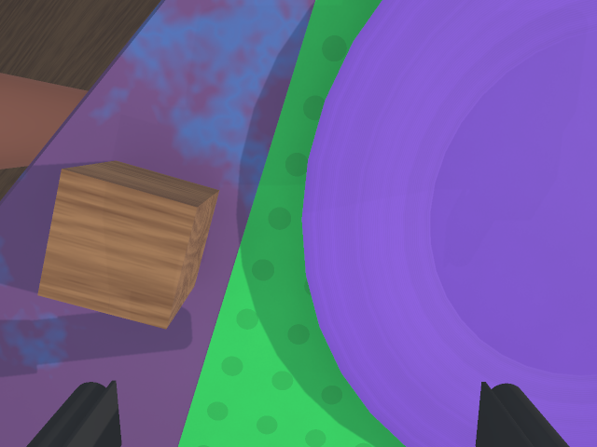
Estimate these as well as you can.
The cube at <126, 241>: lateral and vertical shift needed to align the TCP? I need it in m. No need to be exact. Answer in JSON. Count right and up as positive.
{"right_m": -0.06, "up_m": 0.04}
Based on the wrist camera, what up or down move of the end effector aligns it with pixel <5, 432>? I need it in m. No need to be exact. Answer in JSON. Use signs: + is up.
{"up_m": -0.07}
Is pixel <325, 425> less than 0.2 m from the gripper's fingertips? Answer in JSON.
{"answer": true}
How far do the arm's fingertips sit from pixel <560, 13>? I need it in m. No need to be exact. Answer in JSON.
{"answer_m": 0.18}
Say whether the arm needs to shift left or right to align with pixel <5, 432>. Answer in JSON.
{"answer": "left"}
